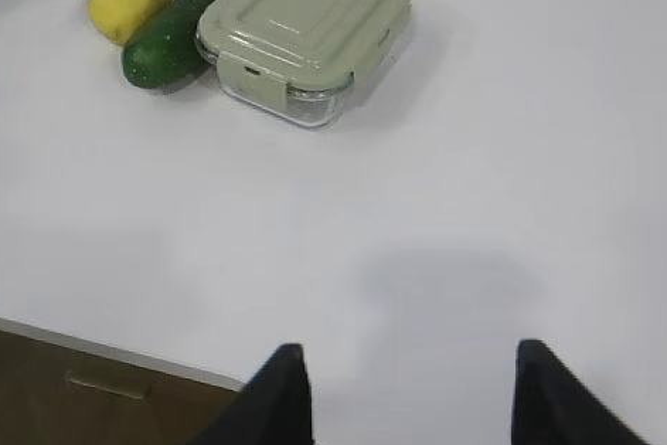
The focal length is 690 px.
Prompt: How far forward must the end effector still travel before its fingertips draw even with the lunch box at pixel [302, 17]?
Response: Approximately 35.6 centimeters.

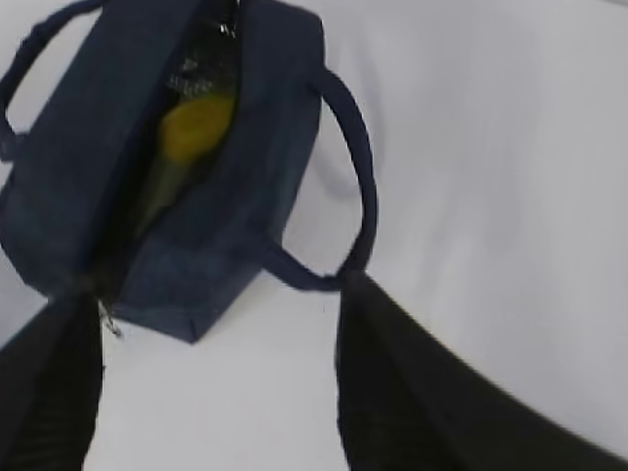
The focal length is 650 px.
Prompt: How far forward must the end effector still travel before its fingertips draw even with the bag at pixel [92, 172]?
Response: Approximately 22.5 centimeters.

